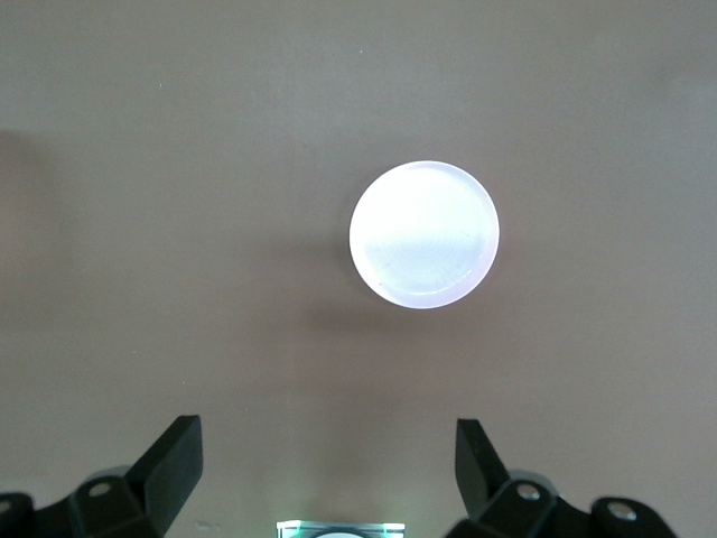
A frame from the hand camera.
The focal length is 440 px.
gripper-frame up/down to the pale round plate near (424, 232): Up: 63 mm
the pale round plate near (424, 232) lateral offset from jaws: Right: 94 mm
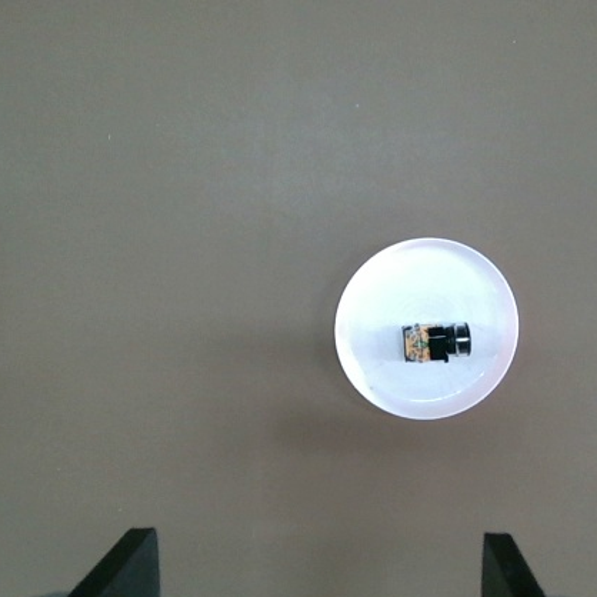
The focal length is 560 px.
gripper-frame up/down to the pale round plate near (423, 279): Up: 80 mm
the pale round plate lateral offset from jaws: Right: 77 mm
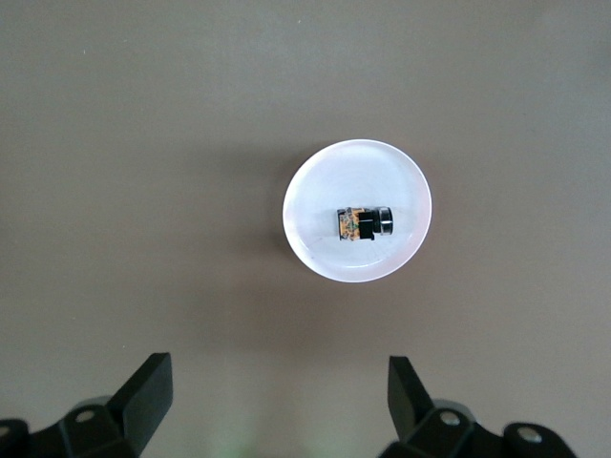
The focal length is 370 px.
gripper-frame up/down to the pale round plate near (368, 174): Up: 95 mm
the pale round plate lateral offset from jaws: Right: 89 mm
